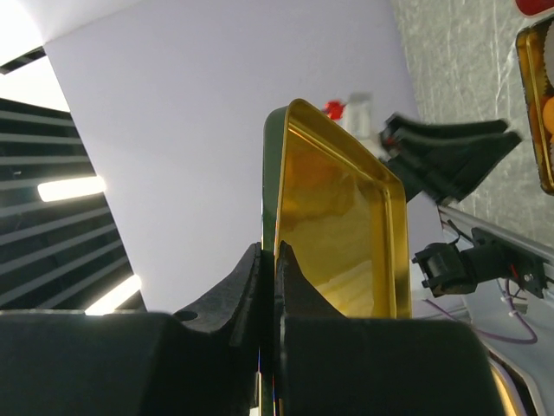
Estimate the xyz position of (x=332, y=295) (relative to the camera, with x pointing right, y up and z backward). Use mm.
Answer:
(27, -50, -189)

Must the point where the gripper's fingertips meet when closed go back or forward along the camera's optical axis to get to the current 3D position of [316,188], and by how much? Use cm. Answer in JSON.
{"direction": "forward", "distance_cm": 3.6}

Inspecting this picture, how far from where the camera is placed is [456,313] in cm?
88.8

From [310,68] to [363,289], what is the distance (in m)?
0.739

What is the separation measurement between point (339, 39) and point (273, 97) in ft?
0.693

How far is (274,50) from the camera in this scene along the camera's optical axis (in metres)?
0.843

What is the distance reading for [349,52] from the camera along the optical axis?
82.8 cm

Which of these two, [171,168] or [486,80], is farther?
[171,168]

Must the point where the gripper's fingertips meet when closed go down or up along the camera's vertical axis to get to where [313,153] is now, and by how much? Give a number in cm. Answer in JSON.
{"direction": "up", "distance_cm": 4.6}

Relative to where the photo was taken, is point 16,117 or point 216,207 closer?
point 216,207

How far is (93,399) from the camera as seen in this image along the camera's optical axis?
29 mm

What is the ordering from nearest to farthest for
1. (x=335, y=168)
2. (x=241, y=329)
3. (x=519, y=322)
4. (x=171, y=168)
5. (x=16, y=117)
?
(x=241, y=329), (x=335, y=168), (x=519, y=322), (x=171, y=168), (x=16, y=117)

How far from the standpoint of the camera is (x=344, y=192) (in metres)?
0.211

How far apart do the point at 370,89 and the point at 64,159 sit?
2.519m

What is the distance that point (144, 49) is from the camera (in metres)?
0.868

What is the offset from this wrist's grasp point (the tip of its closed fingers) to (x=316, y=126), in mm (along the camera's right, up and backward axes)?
(22, 58, -22)

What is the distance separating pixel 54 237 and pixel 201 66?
2.038 m

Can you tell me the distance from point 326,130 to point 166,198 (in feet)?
2.709

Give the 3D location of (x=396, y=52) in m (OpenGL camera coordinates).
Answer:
(0.272, 0.371, -0.817)

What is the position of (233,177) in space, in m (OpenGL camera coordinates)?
(-0.133, 0.076, -0.903)

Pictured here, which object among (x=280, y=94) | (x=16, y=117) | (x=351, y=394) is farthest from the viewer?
(x=16, y=117)

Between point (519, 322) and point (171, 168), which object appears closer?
point (519, 322)

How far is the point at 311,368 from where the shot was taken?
3.0 cm

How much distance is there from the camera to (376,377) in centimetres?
3.0

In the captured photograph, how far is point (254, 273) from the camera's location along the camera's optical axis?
4.07 inches

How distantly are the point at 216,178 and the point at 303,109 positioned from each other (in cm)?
77.5

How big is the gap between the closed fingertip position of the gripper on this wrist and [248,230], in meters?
0.780
